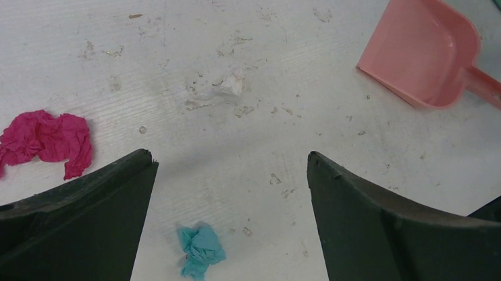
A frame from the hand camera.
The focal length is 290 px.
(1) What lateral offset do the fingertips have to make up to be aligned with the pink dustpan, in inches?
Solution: right 9.4 inches
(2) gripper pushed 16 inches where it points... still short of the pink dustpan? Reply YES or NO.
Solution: NO
